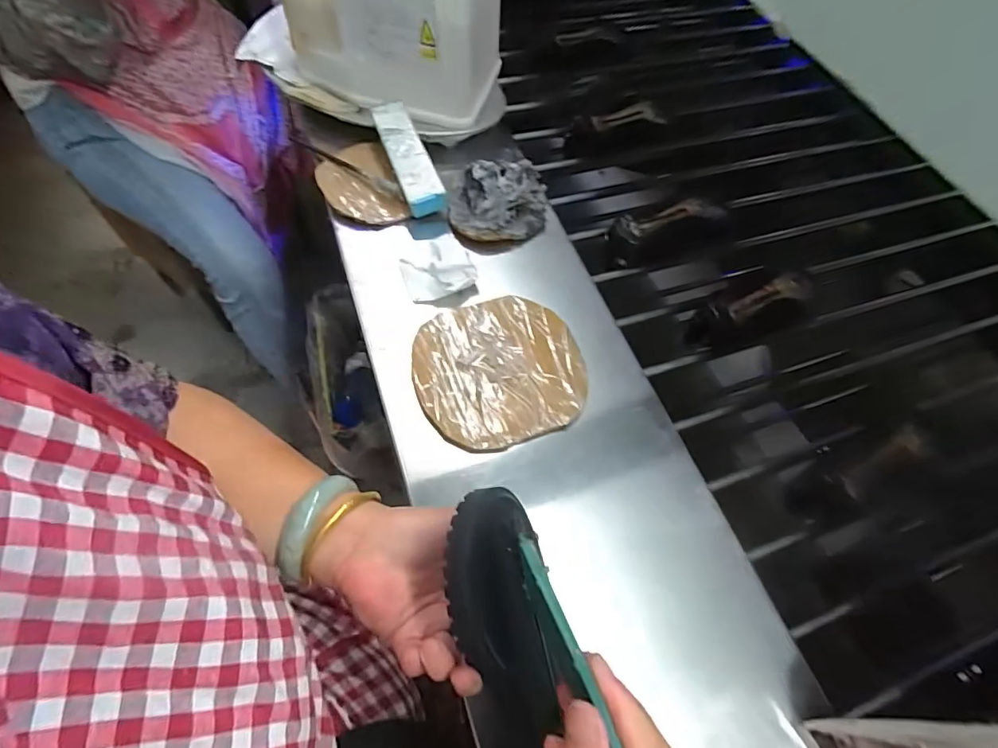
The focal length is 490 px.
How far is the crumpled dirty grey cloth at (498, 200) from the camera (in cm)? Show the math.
Edge pixels: (447, 202), (548, 202)
Real span: about 11.0 cm
Span in pixels = 548 - 447 = 101 px
Depth = focal length * real span / span in pixels = 490 * 11.0 / 101 = 53.4 cm
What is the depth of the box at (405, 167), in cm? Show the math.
Edge pixels: (388, 103), (434, 214)
Real span: about 13.1 cm
Span in pixels = sqrt((434 - 388)^2 + (214 - 103)^2) = 120 px
Depth = focal length * real span / span in pixels = 490 * 13.1 / 120 = 53.5 cm
